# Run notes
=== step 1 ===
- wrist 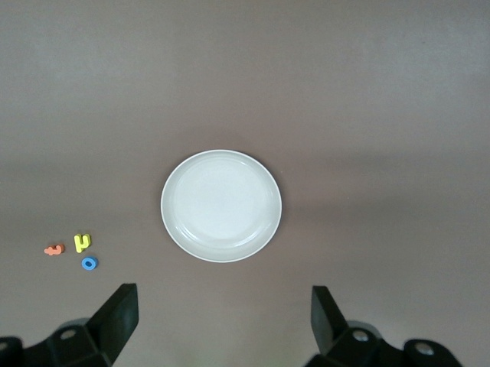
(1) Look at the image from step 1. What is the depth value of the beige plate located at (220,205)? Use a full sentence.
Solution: The scene depth at the beige plate located at (220,205) is 509 millimetres.
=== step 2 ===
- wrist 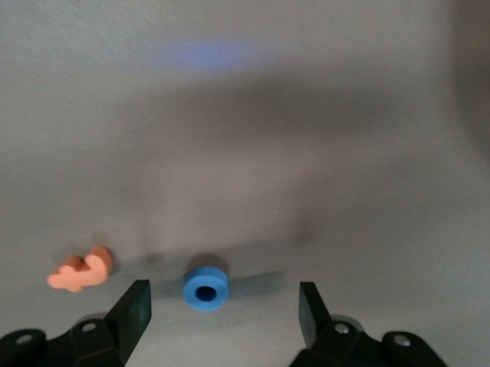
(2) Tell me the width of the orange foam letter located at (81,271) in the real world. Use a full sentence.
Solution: The estimated width of the orange foam letter located at (81,271) is 16 millimetres.
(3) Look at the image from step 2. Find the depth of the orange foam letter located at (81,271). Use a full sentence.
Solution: The estimated depth of the orange foam letter located at (81,271) from the camera is 146 millimetres.
